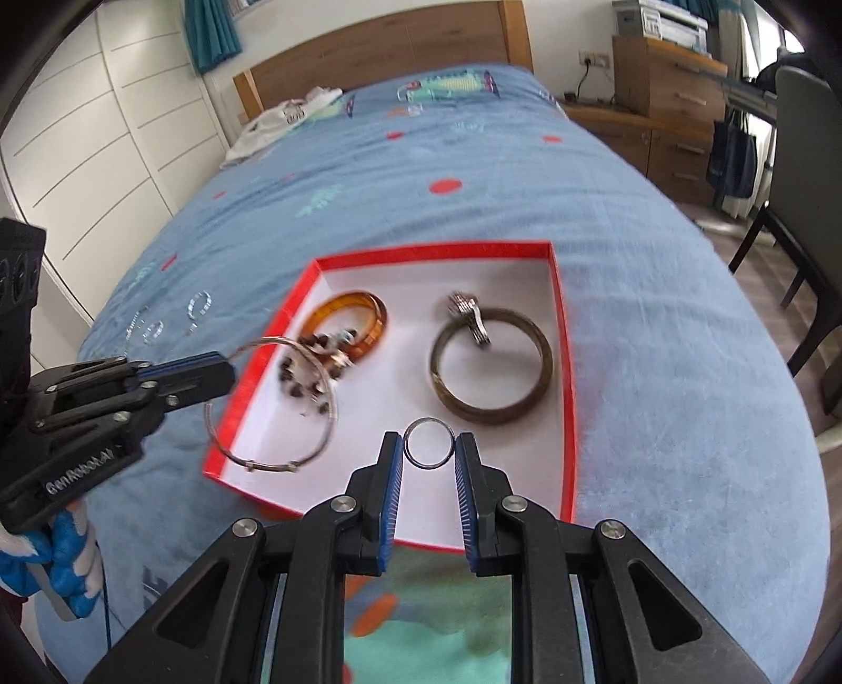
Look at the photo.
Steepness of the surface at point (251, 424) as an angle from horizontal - 78°
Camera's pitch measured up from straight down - 42°
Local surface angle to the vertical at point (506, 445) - 85°
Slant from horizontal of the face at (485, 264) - 73°
